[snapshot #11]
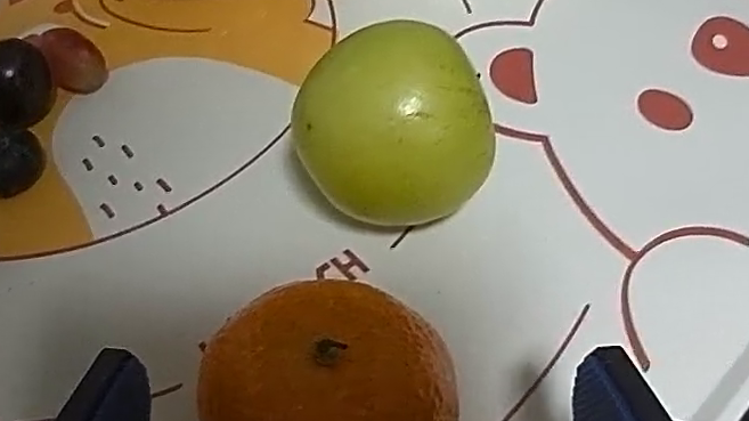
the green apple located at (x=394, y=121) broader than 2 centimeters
yes
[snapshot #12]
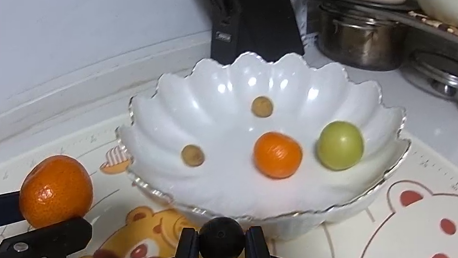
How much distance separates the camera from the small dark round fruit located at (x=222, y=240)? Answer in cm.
about 11.7 centimeters
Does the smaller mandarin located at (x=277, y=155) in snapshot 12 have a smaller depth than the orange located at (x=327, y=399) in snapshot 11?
no
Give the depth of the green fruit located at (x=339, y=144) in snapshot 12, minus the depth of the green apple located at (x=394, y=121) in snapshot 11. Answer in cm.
11.1 centimeters
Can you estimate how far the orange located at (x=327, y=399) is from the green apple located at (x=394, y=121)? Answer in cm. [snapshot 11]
about 6.5 centimeters
